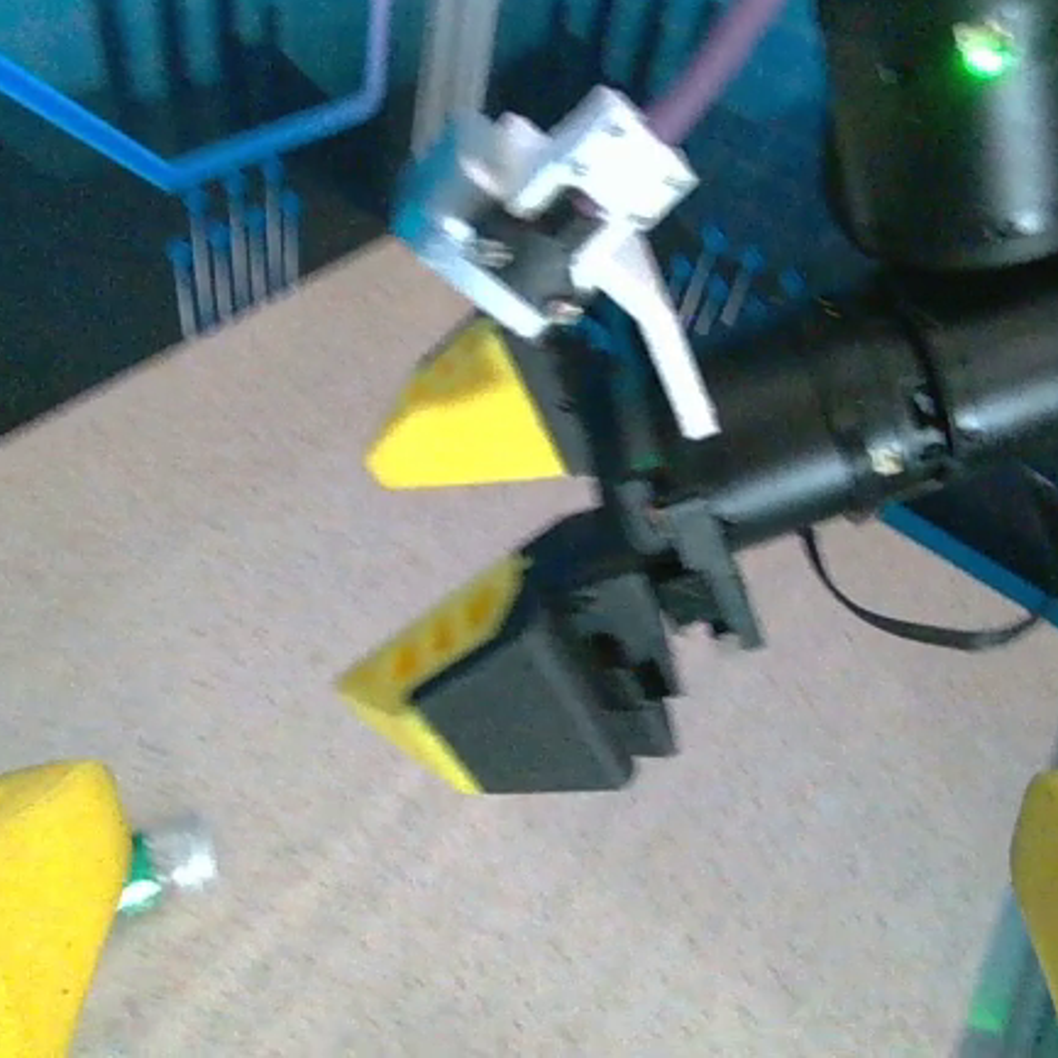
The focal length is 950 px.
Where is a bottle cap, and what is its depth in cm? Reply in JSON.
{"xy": [162, 868], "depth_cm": 45.8}
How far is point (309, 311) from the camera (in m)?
0.822
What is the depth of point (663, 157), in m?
0.172
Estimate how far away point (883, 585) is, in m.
0.728
